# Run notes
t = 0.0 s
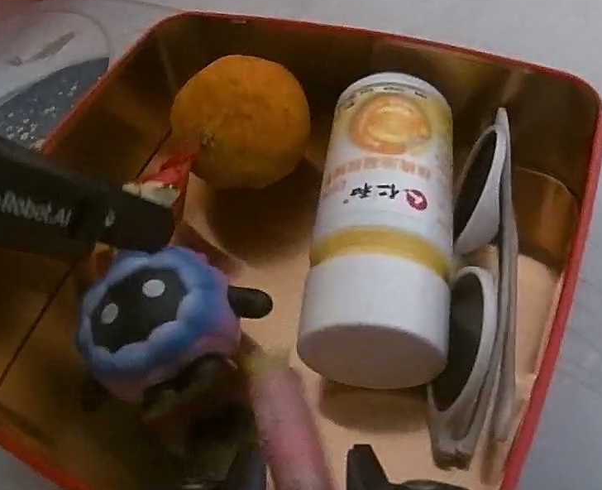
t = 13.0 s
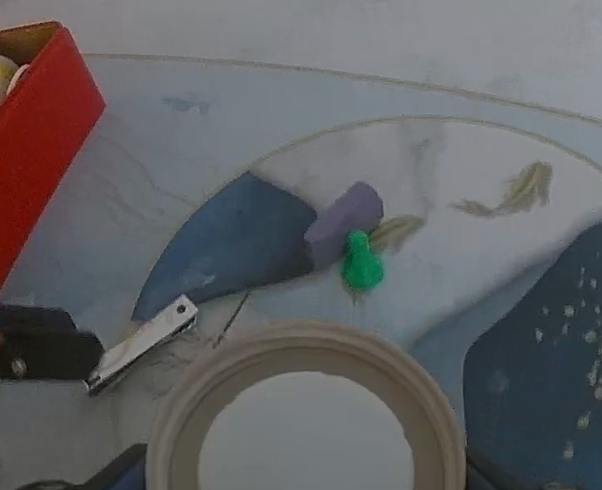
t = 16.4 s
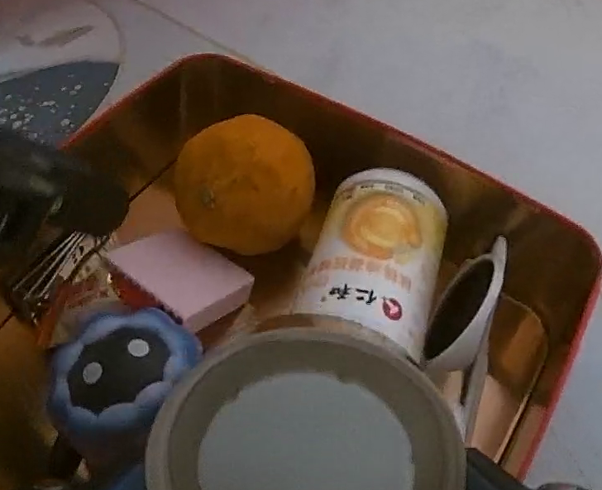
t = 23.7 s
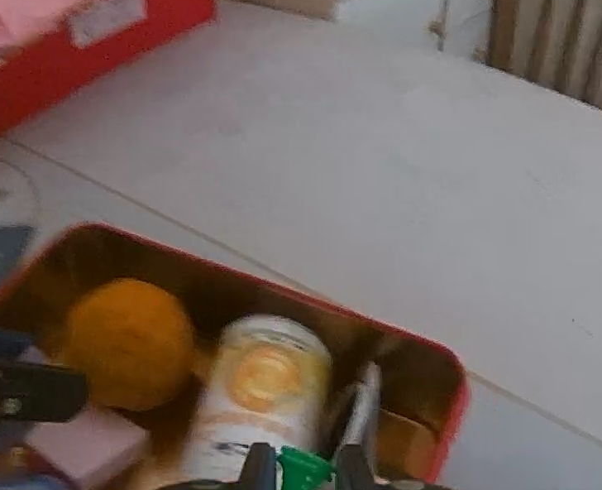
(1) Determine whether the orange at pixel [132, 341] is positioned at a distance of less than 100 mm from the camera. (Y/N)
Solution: N
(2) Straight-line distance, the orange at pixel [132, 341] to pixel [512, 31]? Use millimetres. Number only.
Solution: 985
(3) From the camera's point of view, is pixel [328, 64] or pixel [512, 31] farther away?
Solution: pixel [512, 31]
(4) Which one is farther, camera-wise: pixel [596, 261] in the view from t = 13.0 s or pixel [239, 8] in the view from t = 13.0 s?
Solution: pixel [239, 8] in the view from t = 13.0 s
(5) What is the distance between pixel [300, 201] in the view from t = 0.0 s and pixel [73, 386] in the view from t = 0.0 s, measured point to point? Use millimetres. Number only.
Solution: 117
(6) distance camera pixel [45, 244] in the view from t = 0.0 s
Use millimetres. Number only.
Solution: 121
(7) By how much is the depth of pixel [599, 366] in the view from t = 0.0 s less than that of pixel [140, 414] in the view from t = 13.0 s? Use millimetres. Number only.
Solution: 38
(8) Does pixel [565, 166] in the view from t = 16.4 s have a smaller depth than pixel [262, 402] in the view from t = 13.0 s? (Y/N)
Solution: N
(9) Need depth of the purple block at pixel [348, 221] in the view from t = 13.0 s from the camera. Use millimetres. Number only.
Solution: 249
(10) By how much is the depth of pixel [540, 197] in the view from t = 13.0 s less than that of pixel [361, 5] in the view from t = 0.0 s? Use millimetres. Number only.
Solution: 78
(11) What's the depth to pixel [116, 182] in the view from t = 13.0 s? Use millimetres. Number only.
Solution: 320
